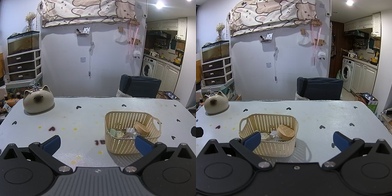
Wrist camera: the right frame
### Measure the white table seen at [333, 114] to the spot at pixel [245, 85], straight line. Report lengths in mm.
1108 millimeters.

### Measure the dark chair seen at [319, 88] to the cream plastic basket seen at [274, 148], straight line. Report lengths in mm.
633 millimeters.

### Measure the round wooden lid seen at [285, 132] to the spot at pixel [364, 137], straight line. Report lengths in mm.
349 millimeters.

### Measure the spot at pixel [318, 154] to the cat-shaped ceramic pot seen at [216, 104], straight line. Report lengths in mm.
607 millimeters.

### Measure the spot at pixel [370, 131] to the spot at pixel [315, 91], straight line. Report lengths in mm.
515 millimeters.

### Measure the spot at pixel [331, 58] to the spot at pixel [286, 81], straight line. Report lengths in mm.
2241 millimeters.

